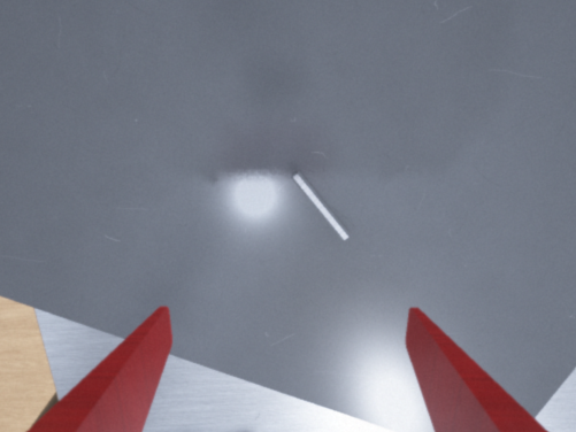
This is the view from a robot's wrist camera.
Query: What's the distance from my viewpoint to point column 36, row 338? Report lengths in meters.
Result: 1.062m
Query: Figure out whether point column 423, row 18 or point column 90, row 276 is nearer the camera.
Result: point column 423, row 18
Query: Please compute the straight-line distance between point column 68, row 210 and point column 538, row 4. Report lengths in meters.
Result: 0.253m
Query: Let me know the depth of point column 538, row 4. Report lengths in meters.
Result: 0.181m
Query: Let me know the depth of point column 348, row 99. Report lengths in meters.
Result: 0.192m
